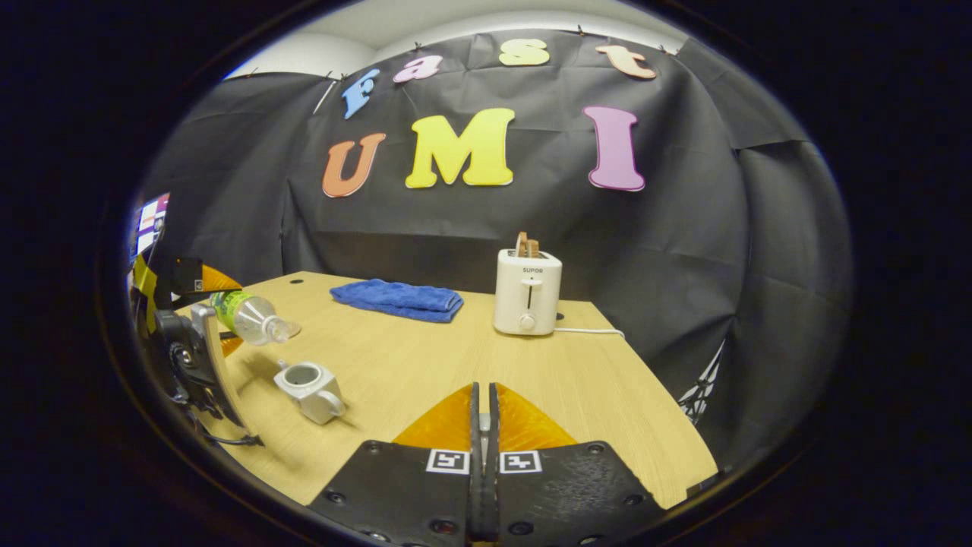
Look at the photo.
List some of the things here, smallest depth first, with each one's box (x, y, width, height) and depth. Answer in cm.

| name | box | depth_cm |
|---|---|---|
| white mug | [274, 360, 72, 65] | 16.9 |
| white toaster | [494, 249, 68, 86] | 45.2 |
| pink letter | [582, 106, 63, 85] | 51.5 |
| blue towel | [330, 279, 134, 44] | 57.9 |
| yellow letter | [406, 108, 109, 80] | 62.4 |
| orange letter | [322, 133, 64, 65] | 78.8 |

